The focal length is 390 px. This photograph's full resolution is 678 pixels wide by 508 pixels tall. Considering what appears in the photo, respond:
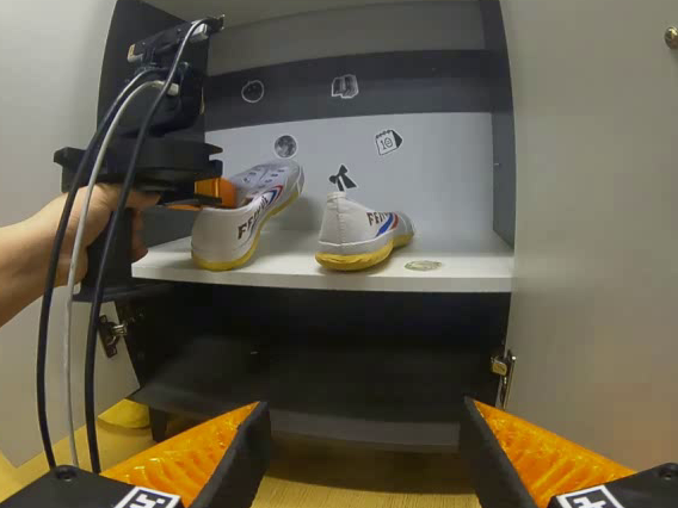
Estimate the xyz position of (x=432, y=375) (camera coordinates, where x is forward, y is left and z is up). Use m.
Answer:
(0.473, -0.122, -0.184)

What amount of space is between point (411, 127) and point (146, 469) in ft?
1.878

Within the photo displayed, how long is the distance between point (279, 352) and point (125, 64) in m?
0.525

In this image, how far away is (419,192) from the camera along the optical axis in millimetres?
571

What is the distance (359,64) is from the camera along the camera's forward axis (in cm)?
53.7

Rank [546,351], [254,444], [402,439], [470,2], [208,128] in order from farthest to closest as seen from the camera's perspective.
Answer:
[208,128] > [470,2] > [402,439] > [546,351] > [254,444]

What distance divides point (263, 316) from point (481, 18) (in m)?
0.674

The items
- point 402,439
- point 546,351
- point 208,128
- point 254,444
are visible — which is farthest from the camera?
point 208,128

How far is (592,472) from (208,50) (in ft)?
2.549

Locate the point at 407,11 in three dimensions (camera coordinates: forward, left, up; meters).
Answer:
(0.494, -0.102, 0.449)

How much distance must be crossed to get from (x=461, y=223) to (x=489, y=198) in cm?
6.4

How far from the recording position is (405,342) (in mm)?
575

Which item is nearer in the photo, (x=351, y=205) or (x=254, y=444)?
(x=254, y=444)

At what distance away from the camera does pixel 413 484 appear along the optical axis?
1.293 feet

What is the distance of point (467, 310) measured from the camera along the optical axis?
560mm

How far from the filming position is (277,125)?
1.937 ft

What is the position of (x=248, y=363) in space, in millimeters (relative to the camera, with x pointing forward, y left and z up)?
(523, 133, -179)

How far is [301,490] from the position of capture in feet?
1.287

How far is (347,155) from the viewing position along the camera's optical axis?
579 mm

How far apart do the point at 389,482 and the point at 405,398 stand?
0.137 metres

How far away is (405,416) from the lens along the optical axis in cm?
38.7

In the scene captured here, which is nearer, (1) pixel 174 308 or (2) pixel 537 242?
(2) pixel 537 242

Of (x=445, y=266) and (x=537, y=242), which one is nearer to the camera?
(x=537, y=242)
